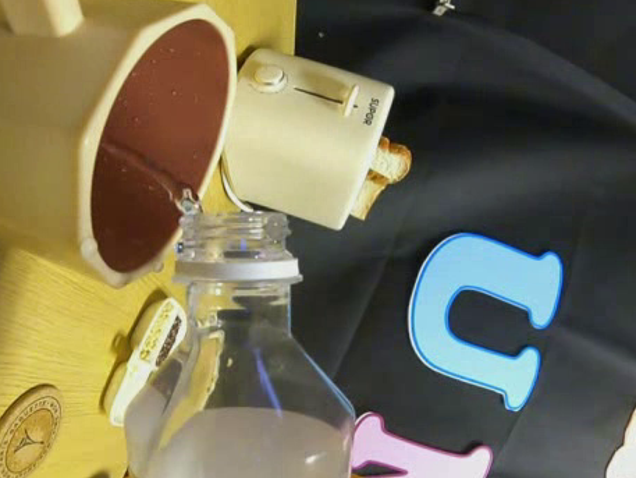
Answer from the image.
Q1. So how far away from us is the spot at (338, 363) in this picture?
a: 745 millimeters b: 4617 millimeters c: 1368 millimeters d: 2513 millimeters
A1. a

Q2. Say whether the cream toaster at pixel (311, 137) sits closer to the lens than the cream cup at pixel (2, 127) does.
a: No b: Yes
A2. a

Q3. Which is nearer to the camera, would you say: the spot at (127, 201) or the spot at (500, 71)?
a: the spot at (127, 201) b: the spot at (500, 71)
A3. a

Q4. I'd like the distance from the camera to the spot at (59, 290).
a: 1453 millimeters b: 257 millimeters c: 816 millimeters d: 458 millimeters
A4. b

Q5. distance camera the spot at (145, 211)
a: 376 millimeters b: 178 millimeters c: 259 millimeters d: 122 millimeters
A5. d

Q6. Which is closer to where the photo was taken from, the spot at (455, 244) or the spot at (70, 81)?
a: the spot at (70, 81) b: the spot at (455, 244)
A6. a

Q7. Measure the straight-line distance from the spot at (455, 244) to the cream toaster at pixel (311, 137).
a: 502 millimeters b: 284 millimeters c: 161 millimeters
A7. a

